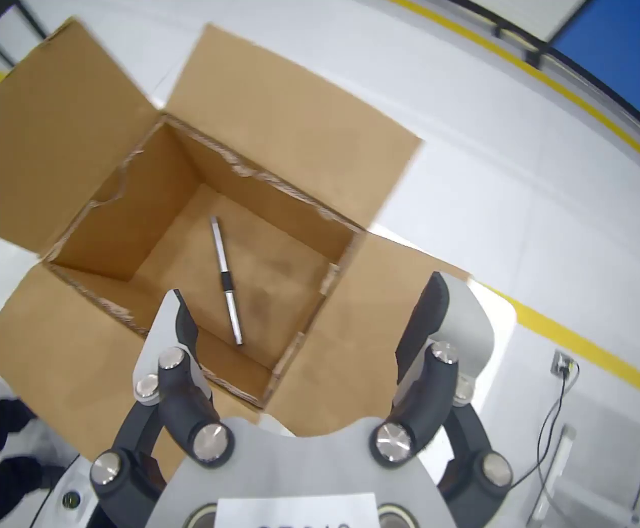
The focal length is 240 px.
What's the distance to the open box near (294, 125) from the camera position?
289 mm
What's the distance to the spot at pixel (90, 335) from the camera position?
237 mm
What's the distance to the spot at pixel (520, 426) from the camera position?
1006 mm
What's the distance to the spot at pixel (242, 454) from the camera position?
57 mm
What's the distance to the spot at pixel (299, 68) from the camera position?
283 mm
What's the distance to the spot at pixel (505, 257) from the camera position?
1186 mm
